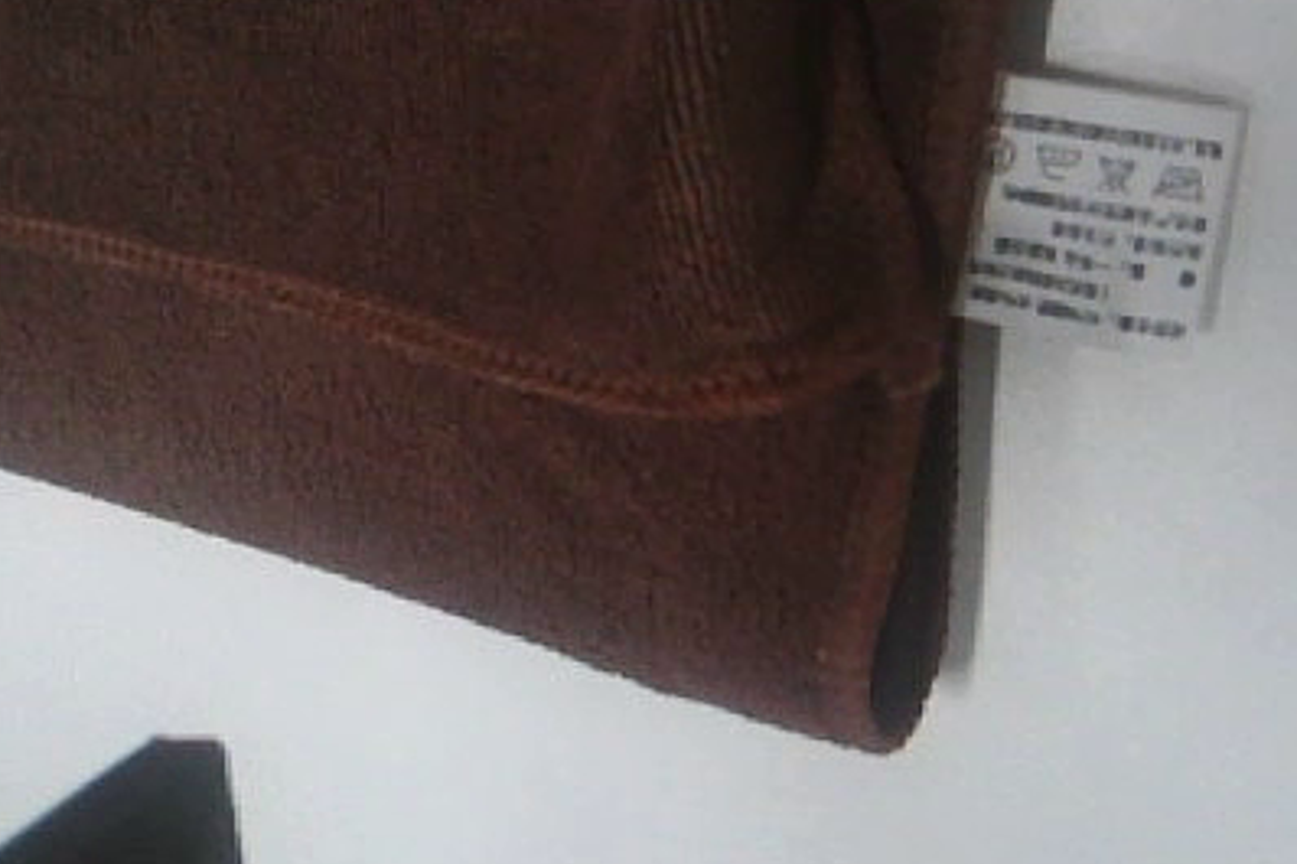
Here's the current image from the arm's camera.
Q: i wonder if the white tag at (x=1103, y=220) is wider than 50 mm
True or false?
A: False
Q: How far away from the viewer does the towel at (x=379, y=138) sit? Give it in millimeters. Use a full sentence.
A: Relative to the camera, the towel at (x=379, y=138) sits at a depth of 188 mm.
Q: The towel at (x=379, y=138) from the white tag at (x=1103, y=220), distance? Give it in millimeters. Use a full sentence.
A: Going straight from the towel at (x=379, y=138) to the white tag at (x=1103, y=220) covers 83 mm.
